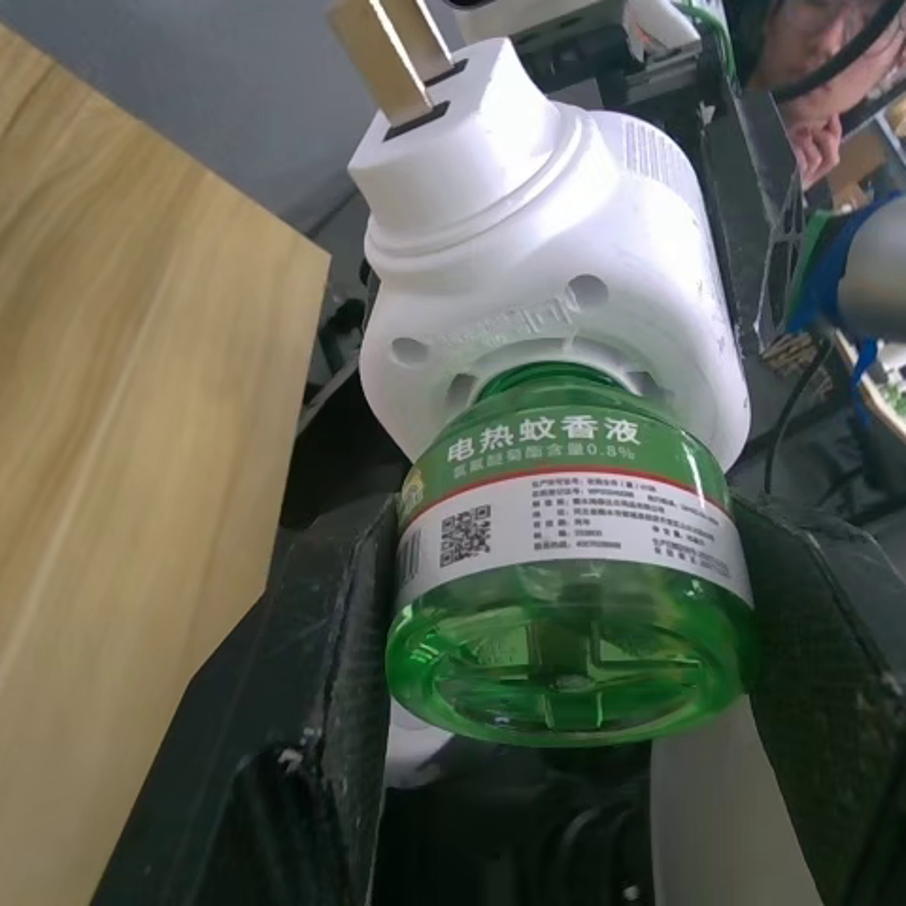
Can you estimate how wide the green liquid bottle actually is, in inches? 1.4 inches.
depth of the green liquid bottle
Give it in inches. 2.8 inches.
